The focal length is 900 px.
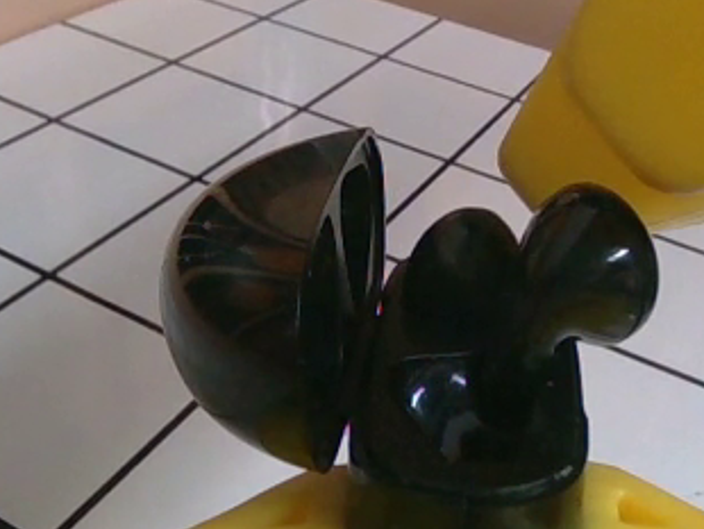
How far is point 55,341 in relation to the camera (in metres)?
0.374

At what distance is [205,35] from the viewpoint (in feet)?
2.037

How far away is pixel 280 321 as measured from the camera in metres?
0.073

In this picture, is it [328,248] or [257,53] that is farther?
[257,53]

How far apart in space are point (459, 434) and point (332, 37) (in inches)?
23.27

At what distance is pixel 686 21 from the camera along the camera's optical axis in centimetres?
6.2

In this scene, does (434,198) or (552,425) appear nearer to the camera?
(552,425)

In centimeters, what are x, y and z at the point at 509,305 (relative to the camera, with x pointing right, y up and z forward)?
(1.2, -0.3, 7.0)

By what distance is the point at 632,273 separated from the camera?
0.209 feet

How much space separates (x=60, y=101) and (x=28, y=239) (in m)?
0.135

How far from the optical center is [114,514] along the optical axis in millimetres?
311

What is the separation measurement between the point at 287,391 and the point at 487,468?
17mm

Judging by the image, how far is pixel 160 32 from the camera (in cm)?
61.8

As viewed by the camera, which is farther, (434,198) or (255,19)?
(255,19)

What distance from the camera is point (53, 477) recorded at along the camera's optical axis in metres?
0.321

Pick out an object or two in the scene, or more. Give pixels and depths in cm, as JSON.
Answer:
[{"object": "black earbud", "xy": [564, 269], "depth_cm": 6.4}]

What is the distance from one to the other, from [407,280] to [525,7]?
0.679 m

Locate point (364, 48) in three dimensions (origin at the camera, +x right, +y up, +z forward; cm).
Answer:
(0.9, 15.2, 62.5)
